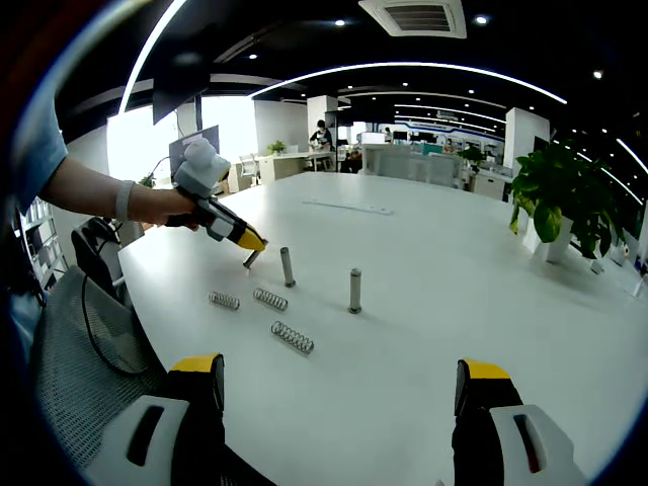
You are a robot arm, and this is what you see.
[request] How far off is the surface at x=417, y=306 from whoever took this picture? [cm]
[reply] 26.2 centimetres or so.
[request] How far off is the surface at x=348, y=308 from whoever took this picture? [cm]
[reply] 26.7 centimetres or so.
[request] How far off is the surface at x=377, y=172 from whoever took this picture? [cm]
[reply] 119.0 centimetres or so.
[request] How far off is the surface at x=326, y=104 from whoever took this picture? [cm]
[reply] 424.2 centimetres or so.
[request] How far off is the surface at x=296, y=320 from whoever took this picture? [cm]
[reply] 25.0 centimetres or so.
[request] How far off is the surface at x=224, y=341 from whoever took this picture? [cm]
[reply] 21.6 centimetres or so.
